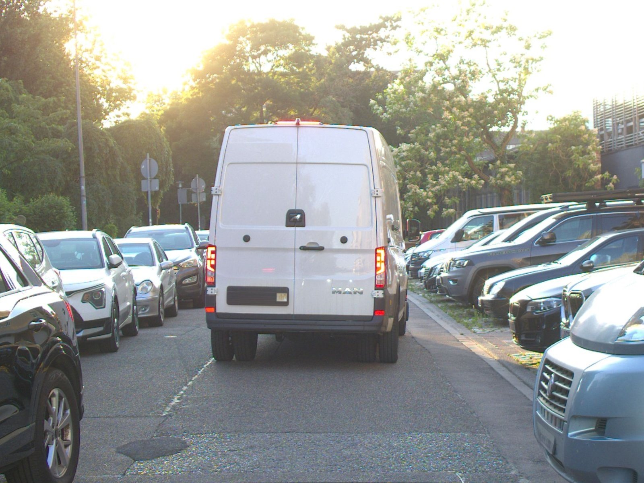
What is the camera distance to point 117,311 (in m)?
16.6

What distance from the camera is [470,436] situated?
33.2 ft

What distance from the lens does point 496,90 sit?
6649 centimetres

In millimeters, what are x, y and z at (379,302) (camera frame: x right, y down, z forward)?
(593, 620, 14143)

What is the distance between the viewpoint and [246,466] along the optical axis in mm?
8964

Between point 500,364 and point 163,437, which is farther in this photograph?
point 500,364

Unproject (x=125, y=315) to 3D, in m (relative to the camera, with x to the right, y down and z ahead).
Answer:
(-2.41, 0.90, 16.93)

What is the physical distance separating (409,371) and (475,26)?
5456cm

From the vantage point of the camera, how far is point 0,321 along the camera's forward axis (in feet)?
22.5

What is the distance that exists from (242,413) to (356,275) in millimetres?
3234

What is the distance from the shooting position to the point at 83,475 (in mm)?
7806

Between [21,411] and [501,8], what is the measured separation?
6330 centimetres

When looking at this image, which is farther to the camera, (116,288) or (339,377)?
(116,288)

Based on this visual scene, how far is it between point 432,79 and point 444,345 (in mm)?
52806

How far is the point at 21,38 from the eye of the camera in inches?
2159

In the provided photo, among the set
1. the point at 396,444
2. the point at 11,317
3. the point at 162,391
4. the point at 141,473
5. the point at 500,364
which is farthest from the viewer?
the point at 500,364

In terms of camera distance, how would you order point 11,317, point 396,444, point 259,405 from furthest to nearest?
point 259,405, point 396,444, point 11,317

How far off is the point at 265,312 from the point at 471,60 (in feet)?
187

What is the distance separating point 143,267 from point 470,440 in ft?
34.8

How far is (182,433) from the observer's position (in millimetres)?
10277

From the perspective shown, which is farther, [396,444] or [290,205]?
[290,205]

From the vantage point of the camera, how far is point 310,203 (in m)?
14.2

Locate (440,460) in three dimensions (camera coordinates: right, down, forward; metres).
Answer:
(0.79, 1.44, 9.15)
